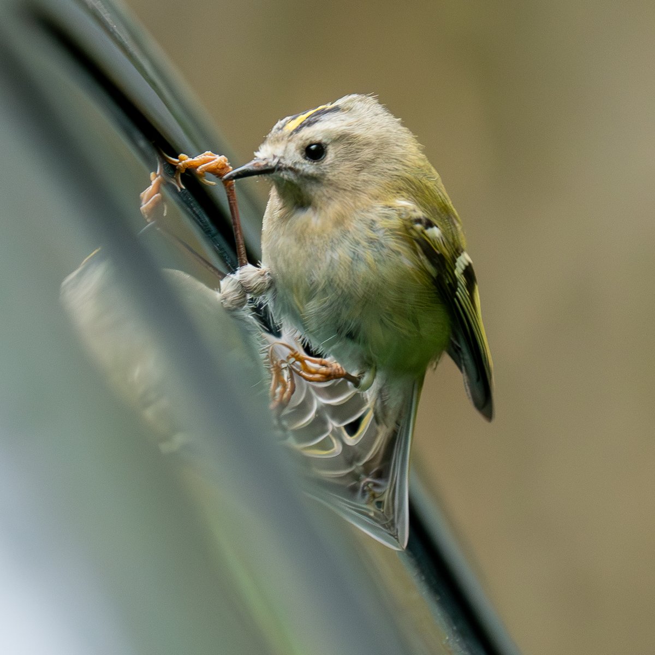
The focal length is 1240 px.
1. Estimate the small bird's real width, not how big it looks in the image.
0.041 m
2. Can u tell how long the small bird is
0.082 m
3. What's the camera depth reading for the small bird?
0.230 m
